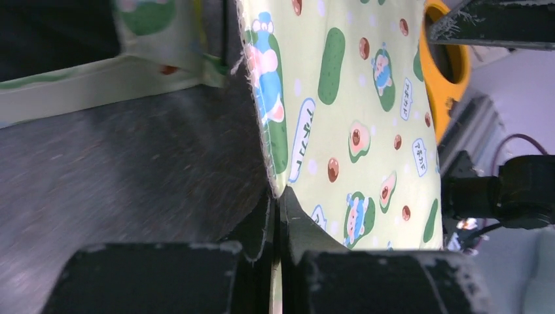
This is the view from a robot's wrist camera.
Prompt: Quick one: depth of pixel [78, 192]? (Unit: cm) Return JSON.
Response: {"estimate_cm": 19.2}

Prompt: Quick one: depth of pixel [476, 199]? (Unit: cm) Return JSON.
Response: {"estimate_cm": 39.7}

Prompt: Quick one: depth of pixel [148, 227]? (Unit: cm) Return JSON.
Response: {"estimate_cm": 21.2}

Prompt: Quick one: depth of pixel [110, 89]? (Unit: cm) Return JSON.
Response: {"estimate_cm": 21.0}

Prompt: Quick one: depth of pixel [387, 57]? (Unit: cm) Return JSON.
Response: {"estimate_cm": 25.9}

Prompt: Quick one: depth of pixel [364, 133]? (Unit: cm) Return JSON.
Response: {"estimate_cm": 23.2}

